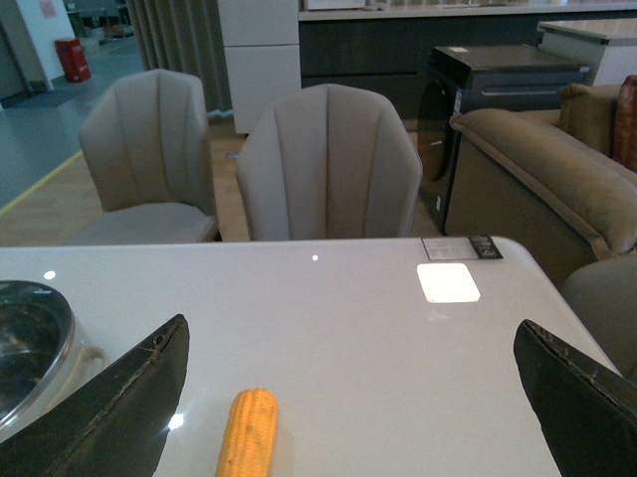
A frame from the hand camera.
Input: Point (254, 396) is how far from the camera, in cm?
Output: 41.9 cm
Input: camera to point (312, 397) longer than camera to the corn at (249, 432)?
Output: yes
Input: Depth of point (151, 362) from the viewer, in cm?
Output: 8.1 cm
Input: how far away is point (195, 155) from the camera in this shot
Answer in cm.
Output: 132.1 cm
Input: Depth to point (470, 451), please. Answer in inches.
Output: 16.8 in
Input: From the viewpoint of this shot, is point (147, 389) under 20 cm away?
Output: yes
